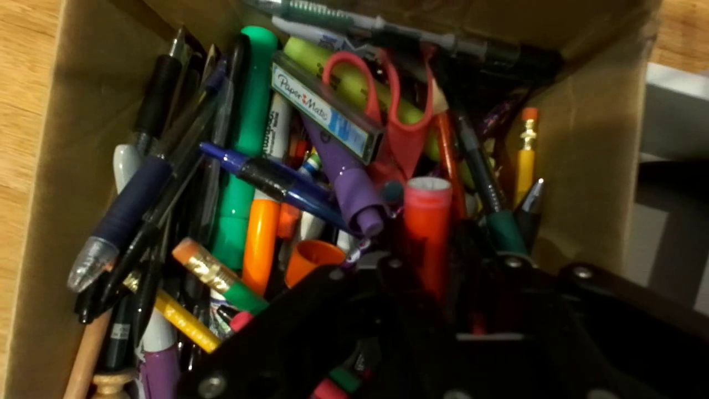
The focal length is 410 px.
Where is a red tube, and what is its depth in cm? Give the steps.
Location: (426, 222)
Edges: (404, 236), (449, 239)
Apparent size = sqrt((449 - 404)^2 + (239 - 236)^2) = 45 px
Physical size: about 1.8 cm
Depth = focal length * physical size / apparent size = 410 * 1.8 / 45 = 16.4 cm
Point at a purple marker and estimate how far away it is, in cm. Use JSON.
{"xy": [355, 186], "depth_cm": 16.6}
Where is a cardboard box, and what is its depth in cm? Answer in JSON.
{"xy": [598, 166], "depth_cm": 14.4}
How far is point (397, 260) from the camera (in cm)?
12.9
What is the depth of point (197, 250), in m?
0.164
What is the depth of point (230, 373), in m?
0.084
